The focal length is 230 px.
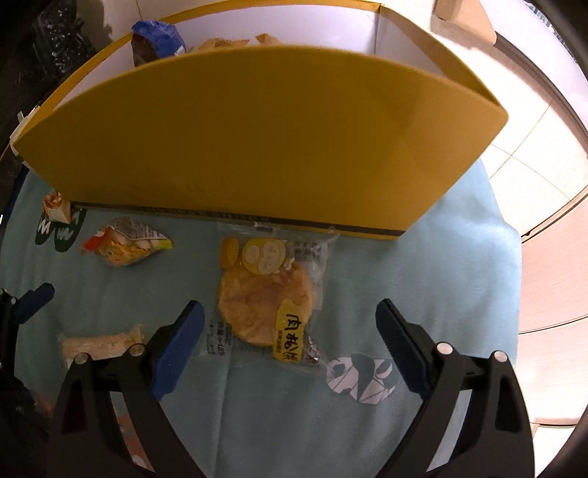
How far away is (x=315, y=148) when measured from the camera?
7.7 centimetres

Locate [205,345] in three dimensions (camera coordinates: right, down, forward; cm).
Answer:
(-5.4, 6.6, 12.4)

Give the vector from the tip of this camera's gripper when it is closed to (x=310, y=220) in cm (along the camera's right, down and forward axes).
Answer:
(1.0, -4.8, 0.6)

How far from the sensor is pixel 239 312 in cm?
11.0

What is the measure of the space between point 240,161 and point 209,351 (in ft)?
0.368

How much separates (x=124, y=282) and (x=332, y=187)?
16.4 cm

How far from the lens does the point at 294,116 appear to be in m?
0.065

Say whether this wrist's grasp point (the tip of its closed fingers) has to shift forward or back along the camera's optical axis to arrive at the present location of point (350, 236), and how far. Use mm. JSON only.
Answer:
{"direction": "forward", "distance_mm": 20}

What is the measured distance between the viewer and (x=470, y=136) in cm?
5.3

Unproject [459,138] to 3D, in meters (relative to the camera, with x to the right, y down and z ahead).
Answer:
(0.058, -0.035, 0.056)

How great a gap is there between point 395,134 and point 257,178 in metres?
0.062

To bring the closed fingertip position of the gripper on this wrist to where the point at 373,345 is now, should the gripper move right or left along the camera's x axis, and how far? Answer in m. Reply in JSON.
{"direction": "right", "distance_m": 0.050}

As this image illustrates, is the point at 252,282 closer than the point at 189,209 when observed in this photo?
Yes

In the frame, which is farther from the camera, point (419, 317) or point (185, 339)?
point (419, 317)

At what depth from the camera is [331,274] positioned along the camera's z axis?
14.0cm

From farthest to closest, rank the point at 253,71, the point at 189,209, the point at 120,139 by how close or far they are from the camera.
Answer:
the point at 189,209, the point at 120,139, the point at 253,71

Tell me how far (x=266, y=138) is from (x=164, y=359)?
9.0 centimetres

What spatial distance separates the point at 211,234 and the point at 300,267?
0.074 m

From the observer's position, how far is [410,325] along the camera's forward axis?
83 mm

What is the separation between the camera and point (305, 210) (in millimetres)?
124

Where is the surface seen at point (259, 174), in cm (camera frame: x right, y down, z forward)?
(-1.4, -3.0, 9.7)

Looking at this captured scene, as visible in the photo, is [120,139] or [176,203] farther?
[176,203]

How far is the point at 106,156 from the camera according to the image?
0.282 ft

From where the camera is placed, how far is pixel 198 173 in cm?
10.0

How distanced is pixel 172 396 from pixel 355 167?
0.563 ft

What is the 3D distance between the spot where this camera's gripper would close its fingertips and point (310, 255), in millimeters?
31

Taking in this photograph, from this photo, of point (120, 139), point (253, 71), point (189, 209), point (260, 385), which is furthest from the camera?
point (189, 209)
